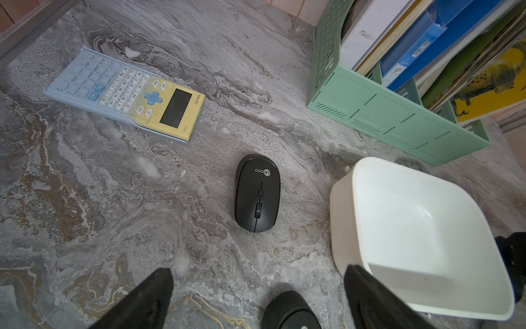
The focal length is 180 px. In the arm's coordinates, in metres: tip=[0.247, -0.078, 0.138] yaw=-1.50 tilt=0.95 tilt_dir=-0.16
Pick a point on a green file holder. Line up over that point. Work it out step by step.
Green file holder: pixel (370, 108)
Spot straight below the gripper: (223, 267)
Gap right in the image ≈ 0.225 m
Gap up in the image ≈ 0.225 m
Image right, in the arm's axes = (cos(yaw), sin(yaw)) = (cos(-1.50), sin(-1.50)) = (0.071, -0.997)
Image up, in the arm's axes = (-sin(yaw), cos(yaw)) = (0.997, 0.071)
Move = gap right × image right + gap up × image up = 0.225 × (0.071, -0.997) + 0.225 × (0.997, 0.071) = (0.240, -0.208) m
Goal = tip + move = (0.247, -0.078) + (0.240, -0.208) = (0.487, -0.286) m
Distance to move = √(0.240² + (-0.208)²) = 0.318 m
Lined up already (within 0.02 m)? 0.318 ≥ 0.02, so no
